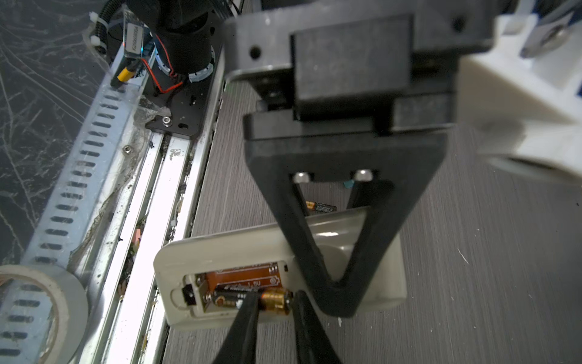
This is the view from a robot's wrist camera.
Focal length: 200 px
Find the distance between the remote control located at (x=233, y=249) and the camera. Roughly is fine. 10cm
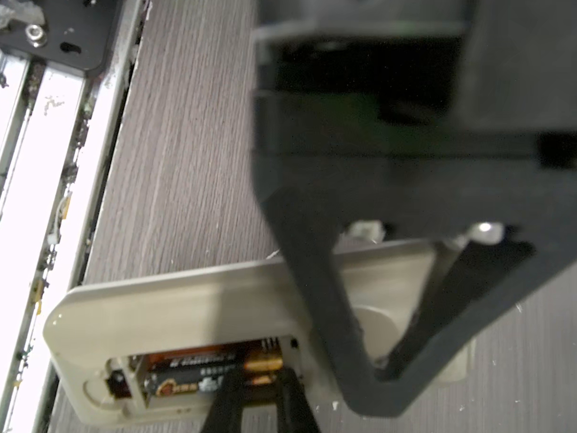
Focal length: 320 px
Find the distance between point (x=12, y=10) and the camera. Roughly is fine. 16cm
